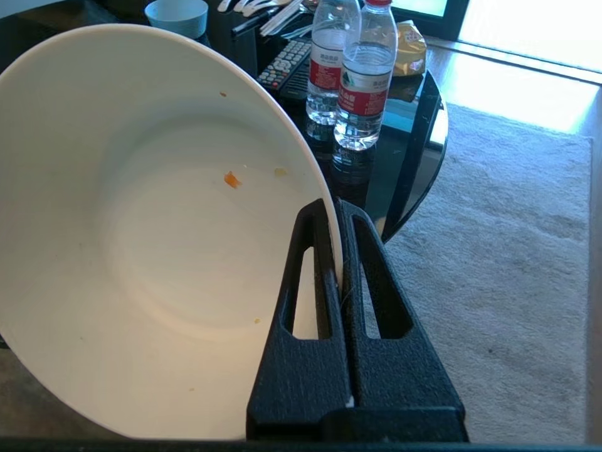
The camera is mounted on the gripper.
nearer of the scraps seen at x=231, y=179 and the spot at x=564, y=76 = the scraps seen at x=231, y=179
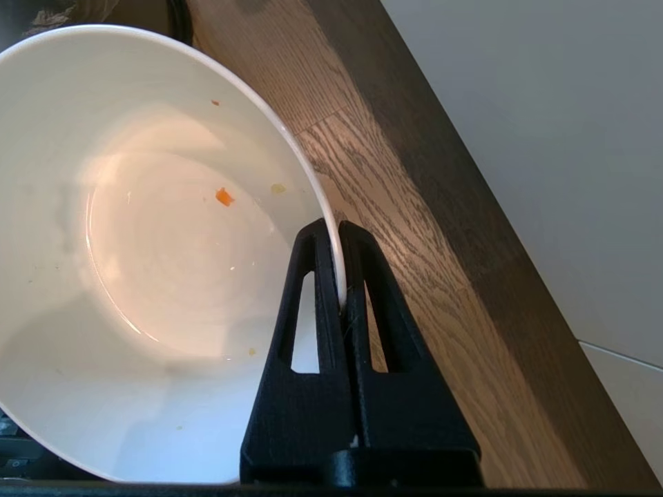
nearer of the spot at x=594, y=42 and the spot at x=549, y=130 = the spot at x=594, y=42
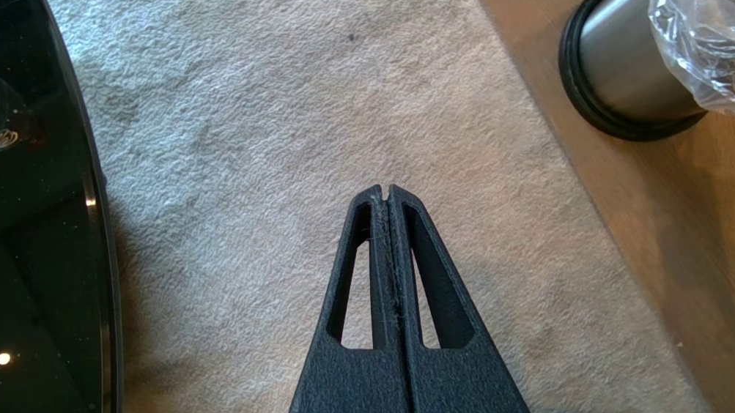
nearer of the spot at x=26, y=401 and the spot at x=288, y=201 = the spot at x=26, y=401
